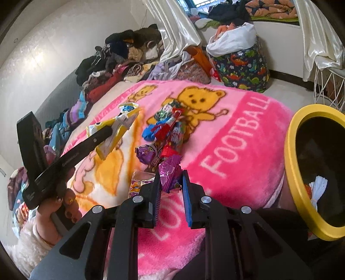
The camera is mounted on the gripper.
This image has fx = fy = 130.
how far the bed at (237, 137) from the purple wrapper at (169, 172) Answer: about 18 cm
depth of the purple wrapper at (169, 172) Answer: about 11 cm
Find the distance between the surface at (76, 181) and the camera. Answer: about 35 cm
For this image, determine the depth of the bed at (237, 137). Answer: about 23 cm
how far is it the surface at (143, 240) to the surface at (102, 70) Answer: about 181 cm
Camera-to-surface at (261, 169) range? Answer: about 18 cm
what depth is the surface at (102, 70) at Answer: about 136 cm
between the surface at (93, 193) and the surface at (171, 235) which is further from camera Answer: the surface at (93, 193)
